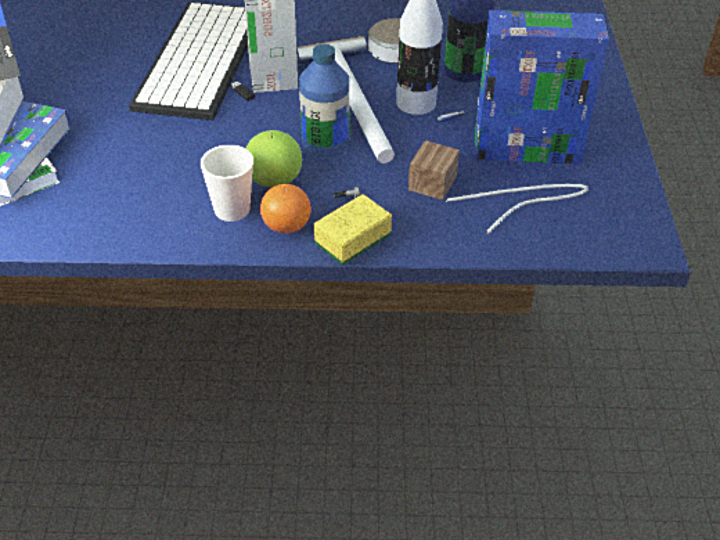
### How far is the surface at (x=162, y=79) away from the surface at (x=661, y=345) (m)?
Roughly 1.42 m

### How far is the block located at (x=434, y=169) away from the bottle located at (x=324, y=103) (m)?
Roughly 0.17 m

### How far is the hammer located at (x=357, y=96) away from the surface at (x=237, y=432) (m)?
Roughly 0.98 m

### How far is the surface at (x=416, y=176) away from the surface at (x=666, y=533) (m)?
Roughly 1.10 m

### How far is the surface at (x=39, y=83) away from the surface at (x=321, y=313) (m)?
Roughly 1.06 m

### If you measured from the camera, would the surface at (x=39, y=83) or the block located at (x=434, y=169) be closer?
The block located at (x=434, y=169)

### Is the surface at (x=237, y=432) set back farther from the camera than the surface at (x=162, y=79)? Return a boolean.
True

